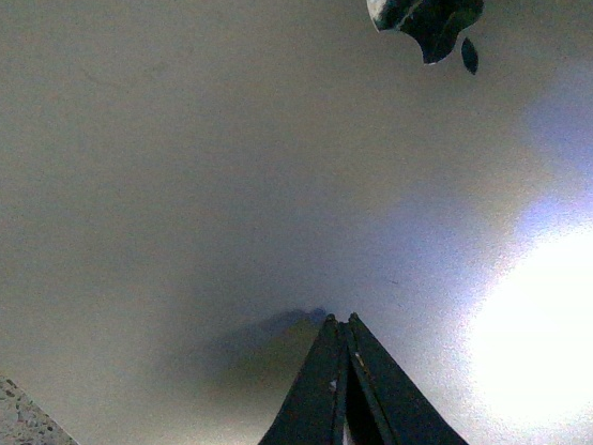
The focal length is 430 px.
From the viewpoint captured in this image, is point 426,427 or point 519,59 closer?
point 426,427

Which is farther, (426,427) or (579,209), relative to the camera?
(579,209)

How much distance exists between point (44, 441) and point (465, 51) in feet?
0.50

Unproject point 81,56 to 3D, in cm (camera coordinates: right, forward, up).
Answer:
(-5.6, 11.3, 4.4)

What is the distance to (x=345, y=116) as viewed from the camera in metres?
0.11

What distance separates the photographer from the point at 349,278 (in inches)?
4.25

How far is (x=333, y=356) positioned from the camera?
0.08 metres

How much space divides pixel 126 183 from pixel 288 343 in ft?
0.19

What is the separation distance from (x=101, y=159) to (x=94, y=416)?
6.6cm

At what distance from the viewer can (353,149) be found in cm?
11.1

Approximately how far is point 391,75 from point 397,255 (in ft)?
0.15

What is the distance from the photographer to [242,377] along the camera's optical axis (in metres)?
0.11

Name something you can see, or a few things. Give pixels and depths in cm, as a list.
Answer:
- lid (224, 170): 11.0 cm

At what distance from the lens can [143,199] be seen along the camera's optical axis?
11.0 cm

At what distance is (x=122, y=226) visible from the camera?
4.30 inches

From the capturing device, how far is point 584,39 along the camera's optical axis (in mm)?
115

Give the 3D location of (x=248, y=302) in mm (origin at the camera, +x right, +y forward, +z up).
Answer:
(-12, 107, -20)
